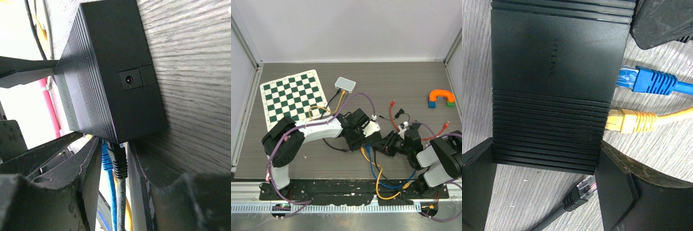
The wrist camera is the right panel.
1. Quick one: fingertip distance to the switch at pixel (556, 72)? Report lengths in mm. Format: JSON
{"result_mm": 60}
